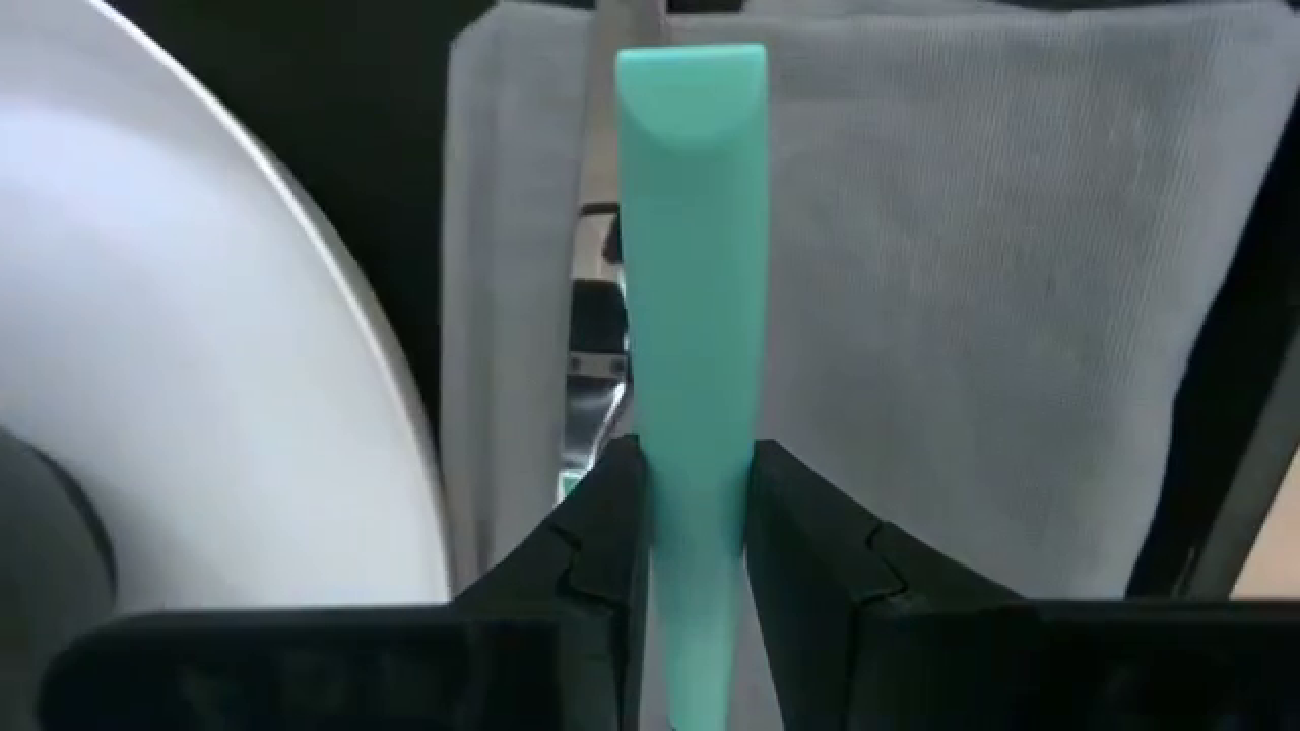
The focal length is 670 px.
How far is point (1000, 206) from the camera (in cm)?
11.7
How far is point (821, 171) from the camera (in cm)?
12.2
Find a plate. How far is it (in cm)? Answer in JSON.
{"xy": [204, 366], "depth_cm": 15.6}
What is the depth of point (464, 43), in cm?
13.1
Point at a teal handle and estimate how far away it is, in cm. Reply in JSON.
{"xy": [691, 305], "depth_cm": 8.6}
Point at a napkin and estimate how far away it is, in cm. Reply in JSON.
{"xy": [955, 285], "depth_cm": 12.1}
